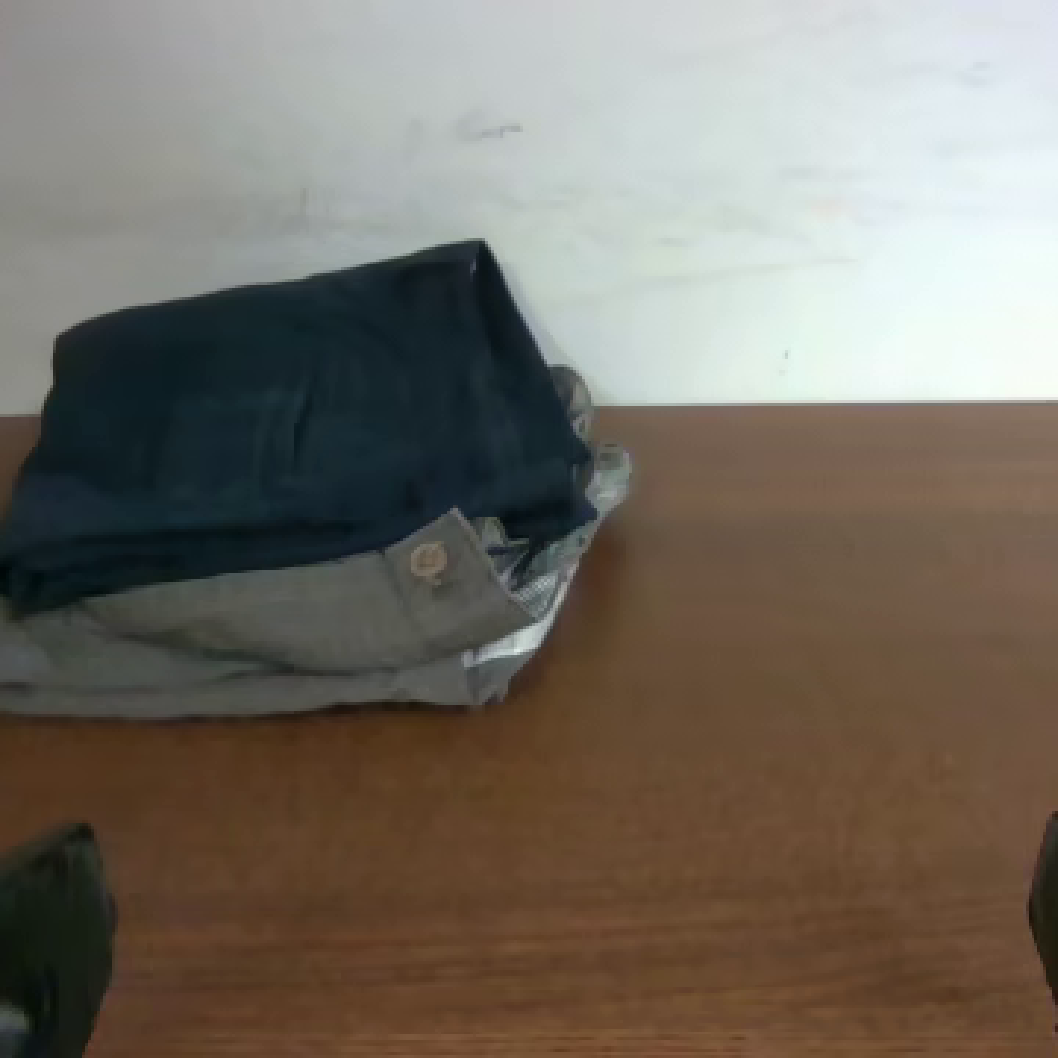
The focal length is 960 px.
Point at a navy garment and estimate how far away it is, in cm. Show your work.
Pixel: (277, 415)
Edge pixels: (26, 457), (550, 385)
Apparent size = sqrt((550 - 26)^2 + (457 - 385)^2) = 529 px
True size: about 24.4 cm
Distance = focal length * true size / apparent size = 960 * 24.4 / 529 = 44.3 cm
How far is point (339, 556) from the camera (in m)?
0.365
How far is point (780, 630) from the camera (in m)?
0.410
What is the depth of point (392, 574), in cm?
36.2
